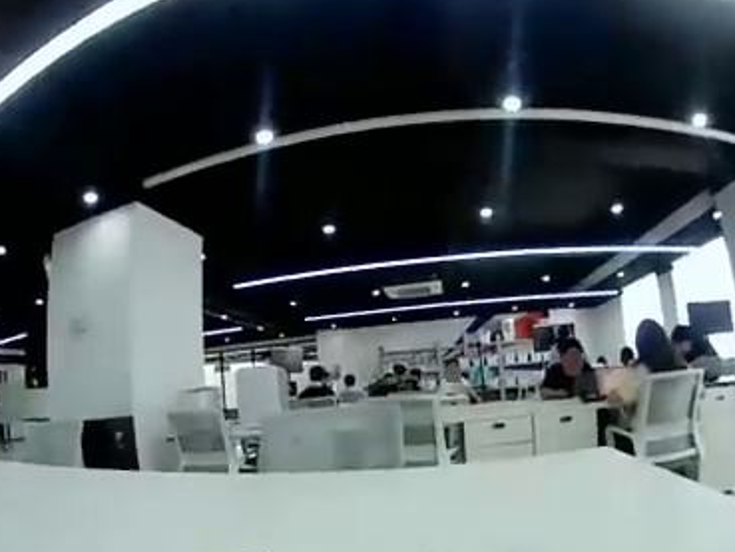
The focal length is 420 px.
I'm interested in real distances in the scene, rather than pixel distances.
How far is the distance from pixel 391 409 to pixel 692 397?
6.000 ft

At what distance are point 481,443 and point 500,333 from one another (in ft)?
10.134

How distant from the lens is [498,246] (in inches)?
208.60

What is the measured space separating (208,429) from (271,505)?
6.441ft

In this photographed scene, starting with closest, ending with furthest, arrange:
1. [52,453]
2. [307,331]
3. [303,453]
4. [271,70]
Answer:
[303,453] → [52,453] → [271,70] → [307,331]

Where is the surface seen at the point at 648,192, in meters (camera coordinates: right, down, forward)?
(3.165, -1.139, 3.977)

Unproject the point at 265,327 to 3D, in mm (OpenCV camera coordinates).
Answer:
(-1320, 652, 5316)

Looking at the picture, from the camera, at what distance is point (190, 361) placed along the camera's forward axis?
3.353m

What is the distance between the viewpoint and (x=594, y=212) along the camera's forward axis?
4.563 metres

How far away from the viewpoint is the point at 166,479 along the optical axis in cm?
97.8

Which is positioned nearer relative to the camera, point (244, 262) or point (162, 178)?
point (162, 178)

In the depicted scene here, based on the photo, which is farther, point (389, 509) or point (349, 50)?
point (349, 50)

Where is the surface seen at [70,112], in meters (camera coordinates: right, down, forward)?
(-2.023, -1.292, 2.260)

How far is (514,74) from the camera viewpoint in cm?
260.0

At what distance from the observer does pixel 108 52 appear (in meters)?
1.927

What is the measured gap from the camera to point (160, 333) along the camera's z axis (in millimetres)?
3000

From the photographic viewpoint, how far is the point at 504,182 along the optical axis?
405.4 centimetres

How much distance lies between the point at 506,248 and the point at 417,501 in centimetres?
497.9

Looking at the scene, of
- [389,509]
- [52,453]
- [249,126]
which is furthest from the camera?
[249,126]

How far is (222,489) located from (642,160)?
4.339 m

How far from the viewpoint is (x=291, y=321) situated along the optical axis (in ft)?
17.292

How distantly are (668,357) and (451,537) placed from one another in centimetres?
202.9

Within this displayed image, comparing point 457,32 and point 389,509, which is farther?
point 457,32
